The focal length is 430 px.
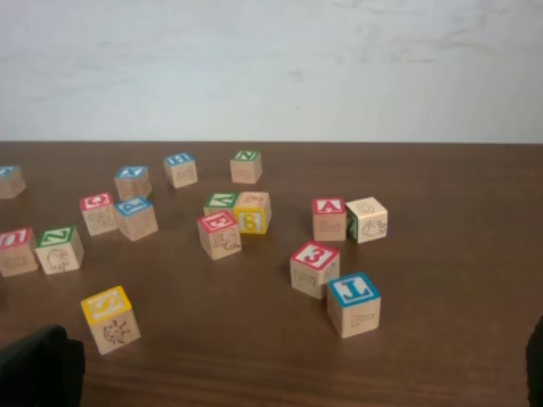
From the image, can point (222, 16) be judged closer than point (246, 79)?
Yes

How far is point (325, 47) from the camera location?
0.55 m

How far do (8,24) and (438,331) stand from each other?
2.188ft

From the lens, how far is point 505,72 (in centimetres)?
53.3

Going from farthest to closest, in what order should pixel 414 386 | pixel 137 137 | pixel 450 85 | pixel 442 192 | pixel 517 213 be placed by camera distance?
1. pixel 137 137
2. pixel 450 85
3. pixel 442 192
4. pixel 517 213
5. pixel 414 386

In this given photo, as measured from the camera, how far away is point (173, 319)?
342 mm

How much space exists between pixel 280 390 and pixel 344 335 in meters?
0.06

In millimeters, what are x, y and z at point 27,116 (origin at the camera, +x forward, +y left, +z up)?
(680, 381, 137)

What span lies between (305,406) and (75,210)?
14.06 inches

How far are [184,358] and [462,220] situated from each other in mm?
297

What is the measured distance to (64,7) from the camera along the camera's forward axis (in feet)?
1.91

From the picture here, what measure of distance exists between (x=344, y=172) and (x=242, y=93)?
18.6 centimetres

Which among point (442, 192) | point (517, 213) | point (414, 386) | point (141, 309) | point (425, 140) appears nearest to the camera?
point (414, 386)

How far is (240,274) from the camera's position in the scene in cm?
38.4

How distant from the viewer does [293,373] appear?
291 millimetres

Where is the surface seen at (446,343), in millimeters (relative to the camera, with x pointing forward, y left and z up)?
(301, -123, -99)

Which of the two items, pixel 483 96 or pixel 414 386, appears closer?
pixel 414 386

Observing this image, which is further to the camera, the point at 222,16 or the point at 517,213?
the point at 222,16

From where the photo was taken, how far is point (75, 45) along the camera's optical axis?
60.7cm

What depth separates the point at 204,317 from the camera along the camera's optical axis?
342 mm

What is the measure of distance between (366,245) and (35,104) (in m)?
0.56

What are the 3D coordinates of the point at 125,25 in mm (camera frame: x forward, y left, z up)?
(581, 196, 240)

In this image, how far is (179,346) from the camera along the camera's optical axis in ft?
1.05
